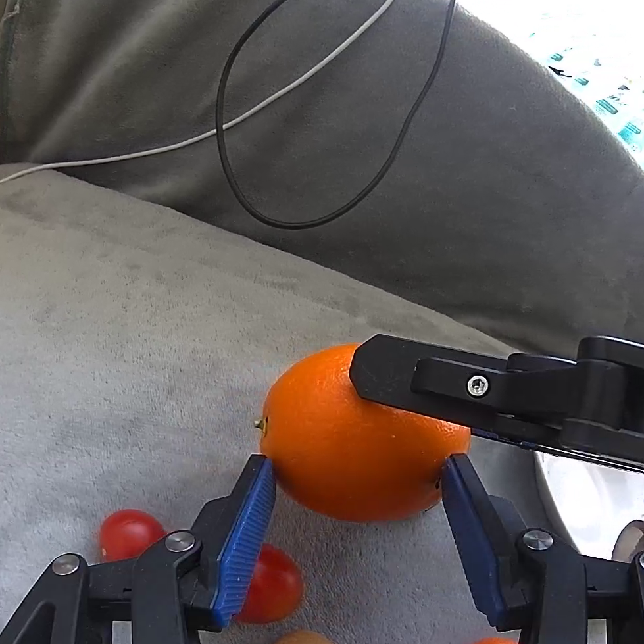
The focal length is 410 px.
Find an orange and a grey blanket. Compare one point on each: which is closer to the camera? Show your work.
Orange: pixel (350, 456), depth ≈ 11.1 cm
Grey blanket: pixel (58, 352), depth ≈ 13.9 cm
Depths: 11.1 < 13.9
Closer to the camera: orange
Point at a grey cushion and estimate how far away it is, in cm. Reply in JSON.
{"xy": [515, 219], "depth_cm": 26.7}
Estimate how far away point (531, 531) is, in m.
0.075
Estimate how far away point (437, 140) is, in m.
0.220
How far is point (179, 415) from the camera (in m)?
0.158
